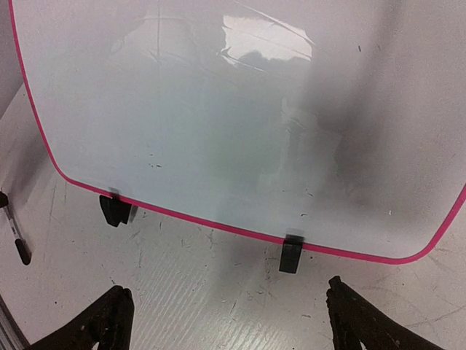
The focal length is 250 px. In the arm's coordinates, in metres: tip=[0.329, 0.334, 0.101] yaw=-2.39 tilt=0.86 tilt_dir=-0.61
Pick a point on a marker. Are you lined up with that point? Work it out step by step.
Marker: at (25, 253)
Spot straight below the gripper: (260, 284)
Offset right in the picture ≈ -0.314 m
Offset up in the picture ≈ 0.008 m
Picture right, in the arm's axes = (cos(yaw), sin(yaw)) = (cos(-2.39), sin(-2.39)) = (-0.731, -0.683)
Picture up, in the arm's axes = (-sin(yaw), cos(yaw)) = (0.683, -0.731)
Move = offset right * picture right + offset up * picture up = -0.314 * (-0.731, -0.683) + 0.008 * (0.683, -0.731) = (0.235, 0.209) m
Target = tip + move = (0.329, 0.334) + (0.235, 0.209) = (0.564, 0.543) m
Length of the move = sqrt(0.235^2 + 0.209^2) = 0.314 m
Lined up (within 0.02 m)? 0.314 >= 0.02, so no
